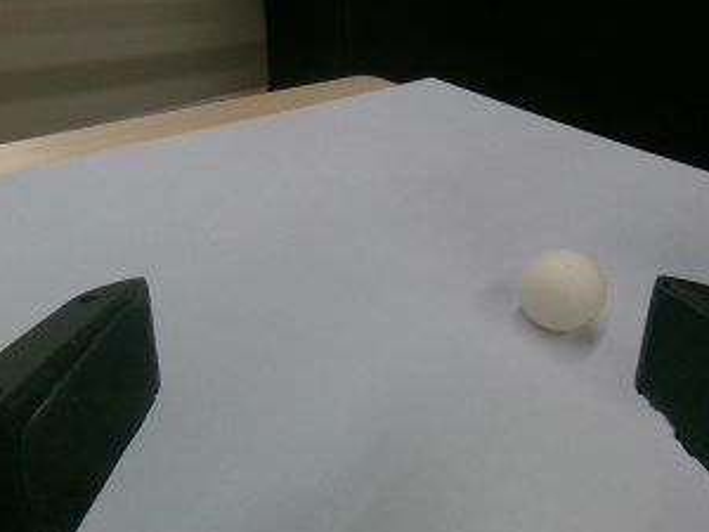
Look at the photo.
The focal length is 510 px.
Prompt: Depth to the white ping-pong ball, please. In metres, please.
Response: 0.232 metres.

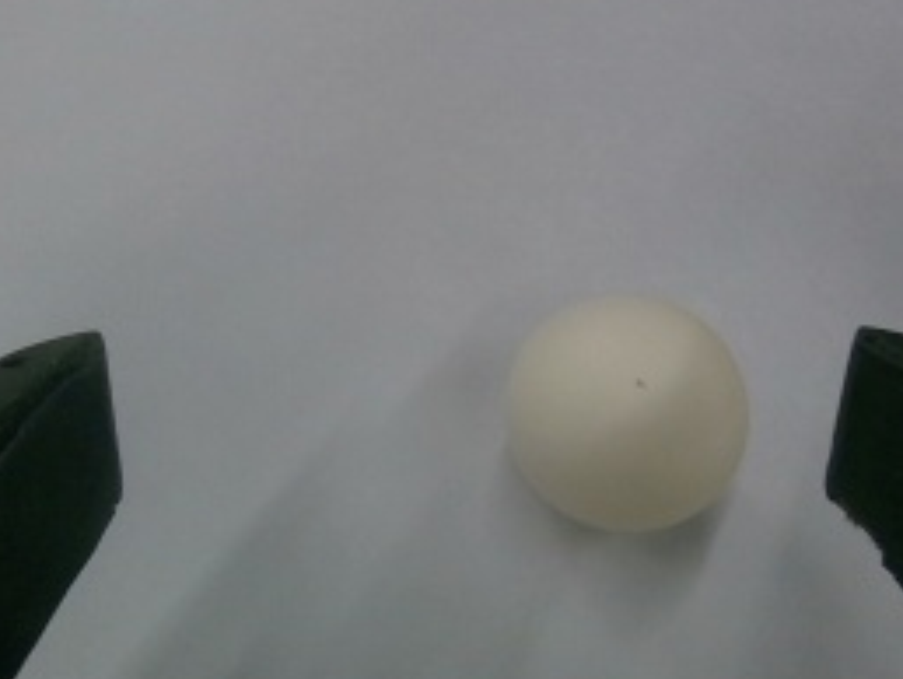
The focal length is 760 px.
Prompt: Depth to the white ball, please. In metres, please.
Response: 0.115 metres.

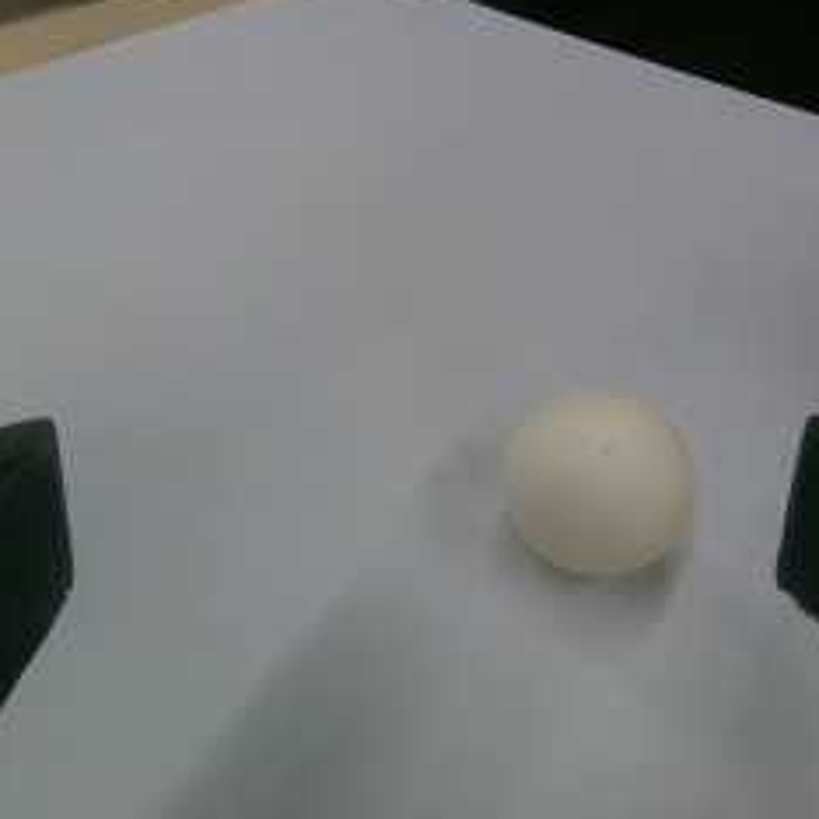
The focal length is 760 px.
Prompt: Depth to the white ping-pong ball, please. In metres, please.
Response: 0.149 metres.

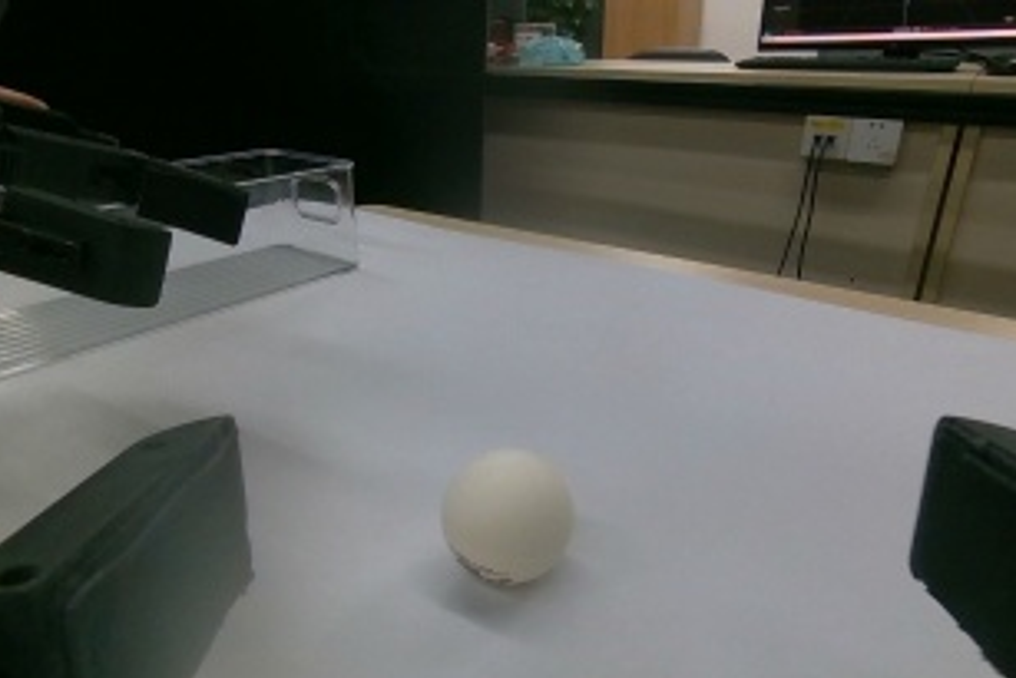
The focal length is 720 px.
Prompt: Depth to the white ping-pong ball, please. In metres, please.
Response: 0.200 metres.

